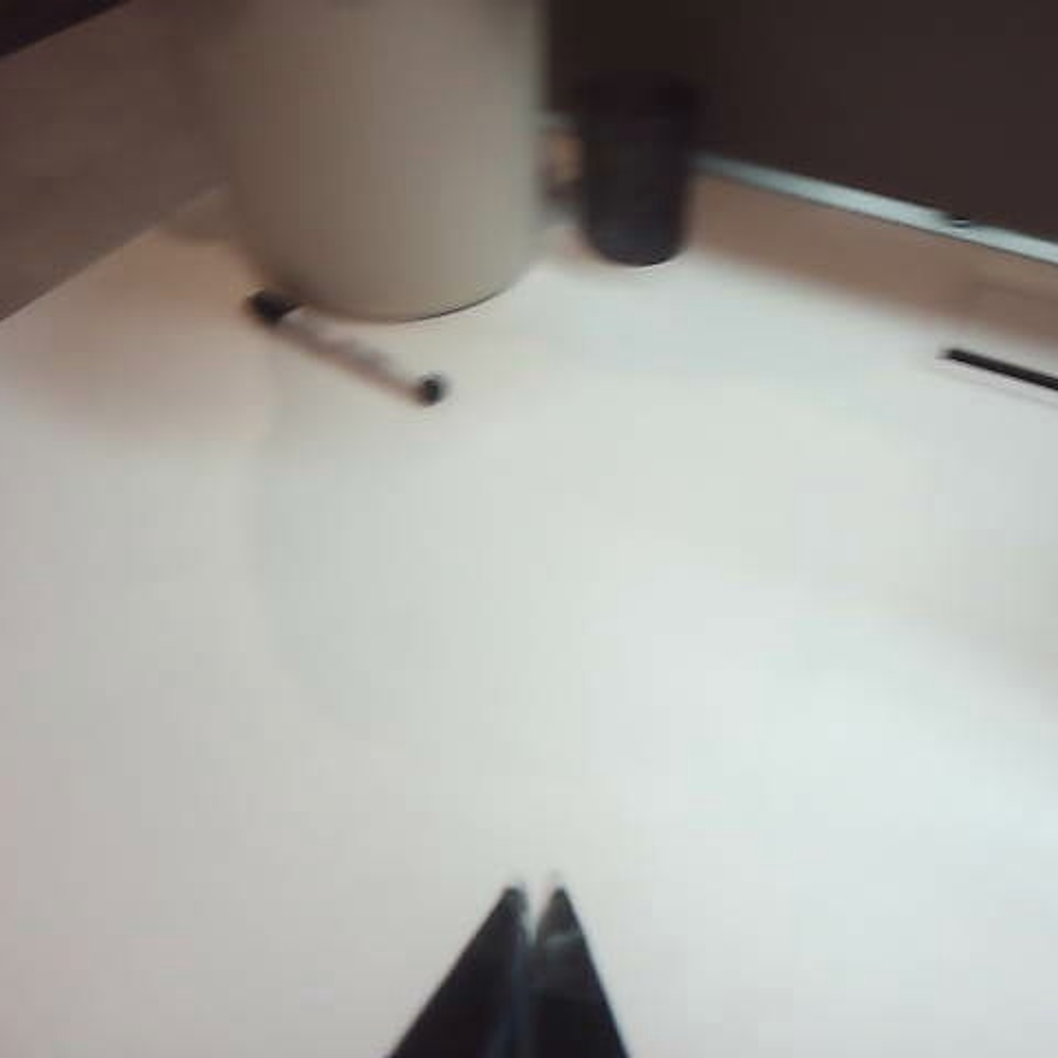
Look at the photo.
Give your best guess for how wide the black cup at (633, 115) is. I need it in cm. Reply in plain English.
The real-world width of the black cup at (633, 115) is close to 7cm.
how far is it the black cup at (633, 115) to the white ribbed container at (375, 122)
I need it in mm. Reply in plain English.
The real-world distance between the black cup at (633, 115) and the white ribbed container at (375, 122) is approximately 175mm.
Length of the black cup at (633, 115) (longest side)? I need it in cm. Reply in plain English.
The maximum extent of the black cup at (633, 115) is roughly 12cm.
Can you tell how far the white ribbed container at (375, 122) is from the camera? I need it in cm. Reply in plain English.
In camera coordinates, the white ribbed container at (375, 122) has a depth of 53cm.
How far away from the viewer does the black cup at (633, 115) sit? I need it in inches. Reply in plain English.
The black cup at (633, 115) is at a depth of 25in.
